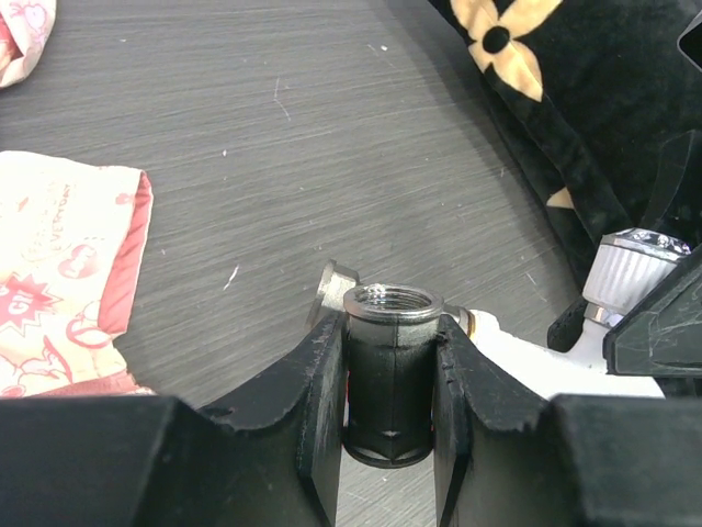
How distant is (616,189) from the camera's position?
45.3cm

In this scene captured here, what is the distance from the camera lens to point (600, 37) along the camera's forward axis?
1.483 feet

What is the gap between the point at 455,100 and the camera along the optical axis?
581mm

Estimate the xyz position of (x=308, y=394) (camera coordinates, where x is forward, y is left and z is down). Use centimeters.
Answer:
(8.5, 0.7, 2.3)

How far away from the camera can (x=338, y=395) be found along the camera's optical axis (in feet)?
0.392

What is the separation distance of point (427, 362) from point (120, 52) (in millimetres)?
460

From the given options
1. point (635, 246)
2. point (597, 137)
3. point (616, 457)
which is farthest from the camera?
point (597, 137)

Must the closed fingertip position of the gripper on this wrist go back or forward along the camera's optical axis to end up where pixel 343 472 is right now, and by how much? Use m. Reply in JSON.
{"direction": "forward", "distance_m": 0.213}

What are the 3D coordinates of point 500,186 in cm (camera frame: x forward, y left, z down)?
(54.6, -17.7, -9.1)

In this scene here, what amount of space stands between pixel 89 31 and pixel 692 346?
0.523 m

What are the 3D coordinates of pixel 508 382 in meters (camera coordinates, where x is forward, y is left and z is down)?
(0.087, -0.030, 0.023)

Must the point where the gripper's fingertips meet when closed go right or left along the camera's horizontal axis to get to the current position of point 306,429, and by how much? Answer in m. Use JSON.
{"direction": "left", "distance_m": 0.019}

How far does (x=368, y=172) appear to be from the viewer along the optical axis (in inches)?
19.28

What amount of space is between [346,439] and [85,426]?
10.2cm

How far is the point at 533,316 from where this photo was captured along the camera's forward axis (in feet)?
1.581

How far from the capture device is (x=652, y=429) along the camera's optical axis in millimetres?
31

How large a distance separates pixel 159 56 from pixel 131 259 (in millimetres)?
214

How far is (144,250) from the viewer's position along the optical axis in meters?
0.385

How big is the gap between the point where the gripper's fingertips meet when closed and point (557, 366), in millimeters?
74

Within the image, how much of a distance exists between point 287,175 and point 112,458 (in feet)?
1.433

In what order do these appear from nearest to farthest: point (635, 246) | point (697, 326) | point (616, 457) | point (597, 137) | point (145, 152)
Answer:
point (616, 457) < point (697, 326) < point (635, 246) < point (145, 152) < point (597, 137)

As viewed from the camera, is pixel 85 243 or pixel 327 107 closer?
pixel 85 243

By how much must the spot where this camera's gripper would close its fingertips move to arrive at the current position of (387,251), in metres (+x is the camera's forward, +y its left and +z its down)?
(0.308, -0.025, -0.030)

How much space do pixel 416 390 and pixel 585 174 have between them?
1.425 feet

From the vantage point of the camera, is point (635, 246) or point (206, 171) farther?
point (206, 171)

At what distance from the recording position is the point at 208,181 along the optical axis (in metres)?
0.428
